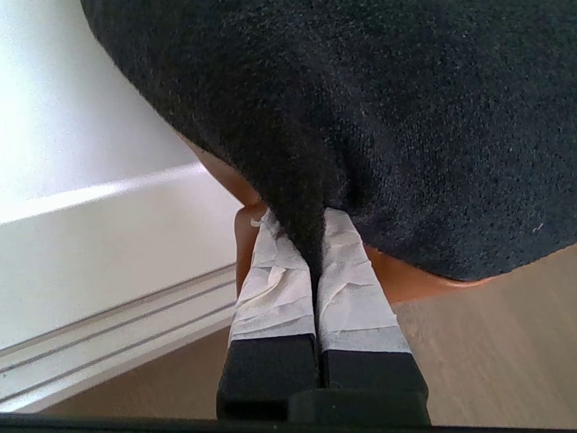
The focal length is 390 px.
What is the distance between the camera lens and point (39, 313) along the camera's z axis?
1.915 ft

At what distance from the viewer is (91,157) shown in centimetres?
26.2

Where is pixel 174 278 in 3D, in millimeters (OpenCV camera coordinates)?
(-206, 112, 691)

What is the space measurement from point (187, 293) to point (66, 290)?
0.197 m

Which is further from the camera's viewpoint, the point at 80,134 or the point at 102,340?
the point at 102,340

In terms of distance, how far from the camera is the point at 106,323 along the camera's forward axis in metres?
0.616

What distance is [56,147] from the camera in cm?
25.4

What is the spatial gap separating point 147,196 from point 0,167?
475 mm

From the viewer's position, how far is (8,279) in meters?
0.576

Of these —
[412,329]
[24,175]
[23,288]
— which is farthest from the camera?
[412,329]

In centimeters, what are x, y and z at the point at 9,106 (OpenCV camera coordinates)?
(-18.3, -7.2, 24.5)

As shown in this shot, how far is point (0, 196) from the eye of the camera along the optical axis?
23.7 cm

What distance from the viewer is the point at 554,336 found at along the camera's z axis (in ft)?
3.712

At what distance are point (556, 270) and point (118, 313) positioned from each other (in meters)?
1.247

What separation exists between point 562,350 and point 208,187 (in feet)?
3.563

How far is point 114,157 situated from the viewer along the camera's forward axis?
26.9cm

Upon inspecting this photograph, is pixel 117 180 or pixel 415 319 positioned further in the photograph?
pixel 415 319

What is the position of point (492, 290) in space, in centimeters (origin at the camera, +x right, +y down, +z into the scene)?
(54.8, 19.9, 107.7)

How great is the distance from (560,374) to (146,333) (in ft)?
3.633

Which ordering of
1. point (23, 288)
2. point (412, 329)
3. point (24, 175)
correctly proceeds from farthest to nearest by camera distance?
1. point (412, 329)
2. point (23, 288)
3. point (24, 175)

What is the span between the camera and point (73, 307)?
0.607 metres

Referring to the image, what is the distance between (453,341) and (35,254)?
2.994 ft

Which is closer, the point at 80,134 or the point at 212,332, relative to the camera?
the point at 80,134
